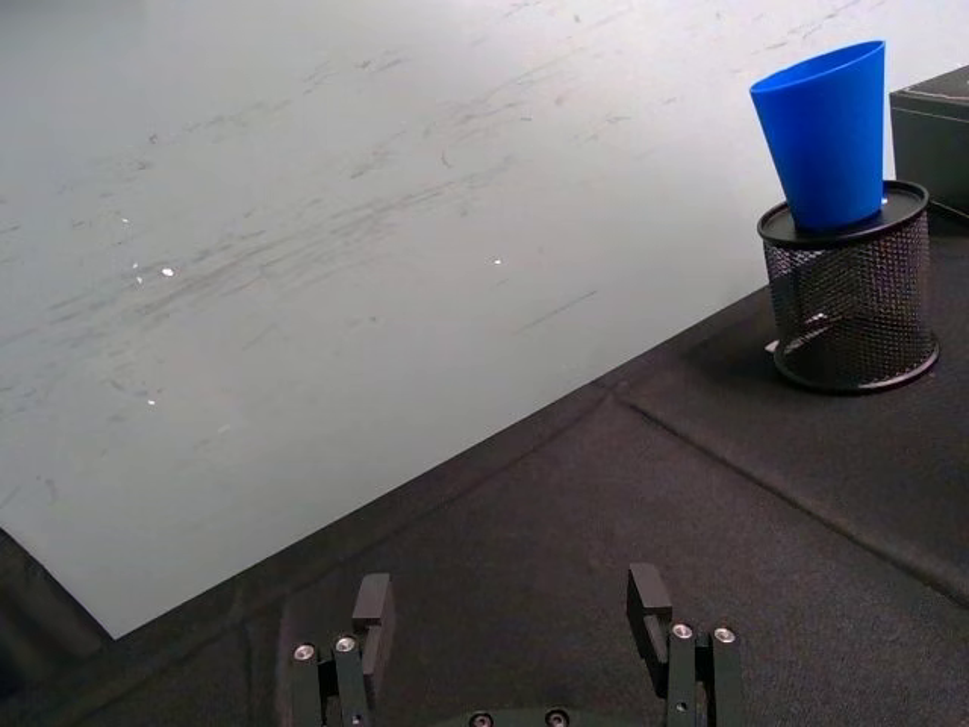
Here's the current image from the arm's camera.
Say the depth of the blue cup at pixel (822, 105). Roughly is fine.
approx. 11 inches
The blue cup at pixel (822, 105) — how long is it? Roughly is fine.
approx. 4 inches
